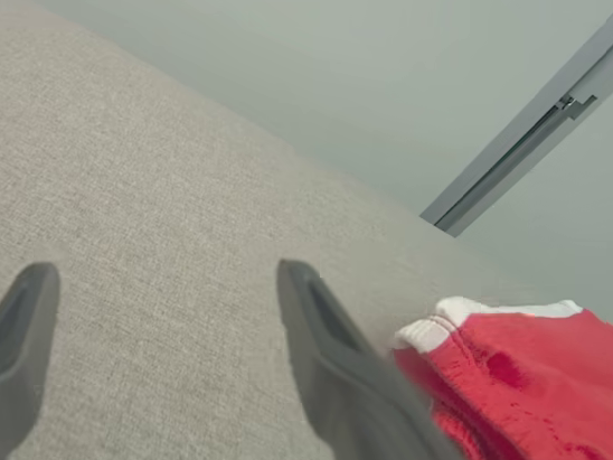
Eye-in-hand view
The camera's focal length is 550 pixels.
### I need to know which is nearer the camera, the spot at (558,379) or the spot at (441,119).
spot at (558,379)

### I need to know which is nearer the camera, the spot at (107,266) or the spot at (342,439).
spot at (342,439)

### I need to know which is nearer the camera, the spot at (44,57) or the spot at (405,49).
spot at (44,57)

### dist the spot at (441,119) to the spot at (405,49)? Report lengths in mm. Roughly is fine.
106

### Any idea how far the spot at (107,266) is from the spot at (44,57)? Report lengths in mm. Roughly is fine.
186

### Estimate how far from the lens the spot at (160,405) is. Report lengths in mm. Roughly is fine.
184

